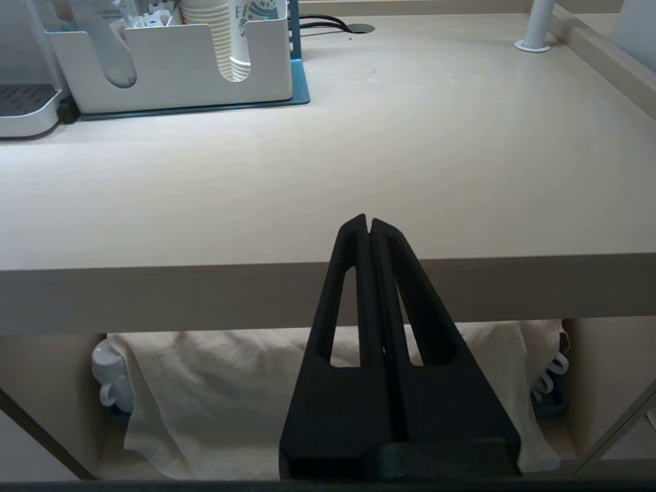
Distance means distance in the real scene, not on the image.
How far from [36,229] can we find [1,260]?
0.042 m

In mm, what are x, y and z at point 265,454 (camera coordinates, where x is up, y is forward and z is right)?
(-345, 736, -105)

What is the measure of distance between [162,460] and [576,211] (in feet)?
2.314

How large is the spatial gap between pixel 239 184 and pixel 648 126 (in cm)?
48.8

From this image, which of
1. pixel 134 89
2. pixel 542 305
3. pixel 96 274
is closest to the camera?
pixel 96 274

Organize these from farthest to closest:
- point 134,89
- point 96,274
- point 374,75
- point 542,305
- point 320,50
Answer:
point 320,50 → point 374,75 → point 134,89 → point 542,305 → point 96,274

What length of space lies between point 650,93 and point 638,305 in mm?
293

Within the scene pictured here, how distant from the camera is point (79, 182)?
469mm

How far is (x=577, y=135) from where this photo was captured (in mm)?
522

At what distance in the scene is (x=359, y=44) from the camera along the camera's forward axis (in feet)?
2.482

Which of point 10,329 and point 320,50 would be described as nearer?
point 10,329

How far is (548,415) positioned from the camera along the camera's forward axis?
754mm

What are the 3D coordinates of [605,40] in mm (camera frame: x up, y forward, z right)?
(314, 683, 425)

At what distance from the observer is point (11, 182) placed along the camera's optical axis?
0.473 meters

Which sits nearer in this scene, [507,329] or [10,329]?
[10,329]

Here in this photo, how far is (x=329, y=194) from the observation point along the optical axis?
1.464ft

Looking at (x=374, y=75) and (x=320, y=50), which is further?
(x=320, y=50)

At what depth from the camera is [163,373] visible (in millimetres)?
693

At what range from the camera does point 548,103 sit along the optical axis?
23.04 inches

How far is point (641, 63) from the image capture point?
0.625 m

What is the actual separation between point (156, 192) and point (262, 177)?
0.107 metres

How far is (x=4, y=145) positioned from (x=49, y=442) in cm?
40.1

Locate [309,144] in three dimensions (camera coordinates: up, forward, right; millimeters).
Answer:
(116, 516, -22)
